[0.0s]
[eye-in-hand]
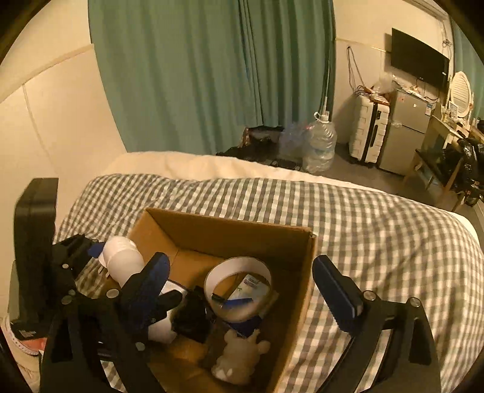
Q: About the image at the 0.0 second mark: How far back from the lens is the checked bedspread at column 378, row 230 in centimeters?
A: ~22.6 centimetres
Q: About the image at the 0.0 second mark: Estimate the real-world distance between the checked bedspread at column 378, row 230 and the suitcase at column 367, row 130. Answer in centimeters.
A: ~141.5 centimetres
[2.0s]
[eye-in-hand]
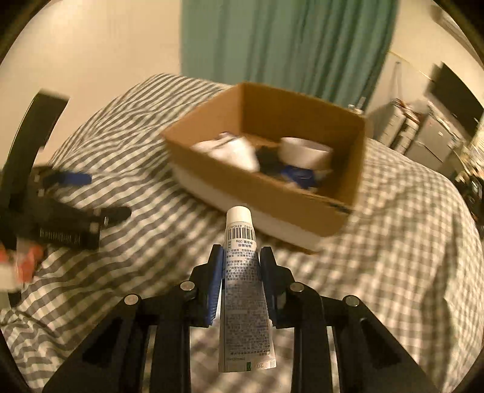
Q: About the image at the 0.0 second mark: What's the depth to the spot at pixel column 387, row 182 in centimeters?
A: ~124.8 centimetres
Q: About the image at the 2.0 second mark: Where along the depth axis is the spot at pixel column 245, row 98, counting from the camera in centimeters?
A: ~28.0 centimetres
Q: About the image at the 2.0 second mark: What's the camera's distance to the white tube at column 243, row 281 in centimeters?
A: ~9.7 centimetres
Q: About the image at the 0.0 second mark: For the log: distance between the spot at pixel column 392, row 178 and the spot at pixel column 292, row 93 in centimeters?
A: ~132.2 centimetres
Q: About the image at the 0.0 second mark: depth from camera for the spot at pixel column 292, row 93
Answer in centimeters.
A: ~170.2 centimetres
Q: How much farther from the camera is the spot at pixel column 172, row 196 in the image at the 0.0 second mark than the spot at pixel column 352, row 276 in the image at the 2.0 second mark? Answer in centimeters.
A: 19.0 centimetres
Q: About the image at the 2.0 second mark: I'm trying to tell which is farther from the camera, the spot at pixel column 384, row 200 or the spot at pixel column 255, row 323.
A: the spot at pixel column 384, row 200
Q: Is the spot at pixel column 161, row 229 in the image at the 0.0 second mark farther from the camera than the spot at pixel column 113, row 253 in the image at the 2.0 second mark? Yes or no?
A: yes
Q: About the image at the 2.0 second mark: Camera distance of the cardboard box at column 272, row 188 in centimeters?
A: ~14.4 centimetres
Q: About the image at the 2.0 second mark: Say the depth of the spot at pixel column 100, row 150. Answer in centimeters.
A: ~21.5 centimetres
